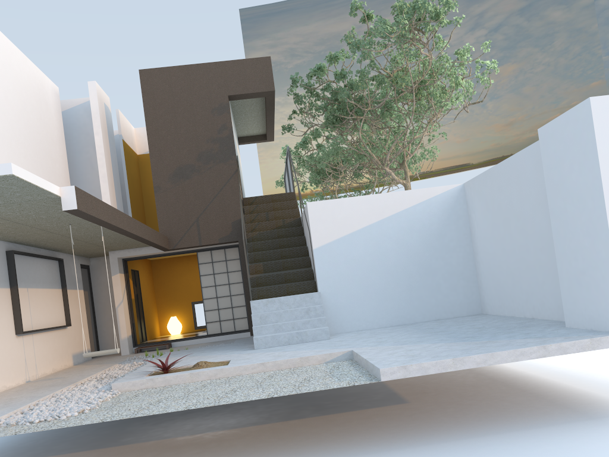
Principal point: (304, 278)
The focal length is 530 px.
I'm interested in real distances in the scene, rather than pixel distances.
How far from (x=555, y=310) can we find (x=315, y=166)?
11051mm

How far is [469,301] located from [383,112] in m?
4.91

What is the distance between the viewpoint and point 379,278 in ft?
29.0

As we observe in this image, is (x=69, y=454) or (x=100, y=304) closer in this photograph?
(x=69, y=454)

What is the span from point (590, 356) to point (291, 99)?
60.6ft

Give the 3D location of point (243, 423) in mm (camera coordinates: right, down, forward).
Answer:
(-757, 1811, 6523)

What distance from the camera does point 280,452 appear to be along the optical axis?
516cm

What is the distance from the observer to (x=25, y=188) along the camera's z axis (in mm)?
5087

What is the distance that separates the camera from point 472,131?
2128 centimetres

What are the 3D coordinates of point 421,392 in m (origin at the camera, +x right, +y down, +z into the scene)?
(1.56, 1.51, 6.96)

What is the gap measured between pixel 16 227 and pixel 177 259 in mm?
7229

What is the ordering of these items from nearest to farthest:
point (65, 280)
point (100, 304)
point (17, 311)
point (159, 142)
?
point (17, 311) → point (65, 280) → point (159, 142) → point (100, 304)

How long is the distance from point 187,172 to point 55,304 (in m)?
3.64

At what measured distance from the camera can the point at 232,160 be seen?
10.9 meters

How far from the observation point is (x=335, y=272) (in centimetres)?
880

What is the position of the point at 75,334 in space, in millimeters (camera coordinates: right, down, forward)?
(-4496, 1108, 10296)

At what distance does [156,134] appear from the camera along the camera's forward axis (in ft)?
35.4

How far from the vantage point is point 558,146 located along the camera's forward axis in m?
5.55

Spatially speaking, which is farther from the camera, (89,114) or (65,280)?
(89,114)

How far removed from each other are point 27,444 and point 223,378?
3.01 metres

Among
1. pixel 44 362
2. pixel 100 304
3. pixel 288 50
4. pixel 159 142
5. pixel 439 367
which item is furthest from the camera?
pixel 288 50

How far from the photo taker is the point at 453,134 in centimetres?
2160

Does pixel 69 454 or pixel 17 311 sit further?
pixel 17 311
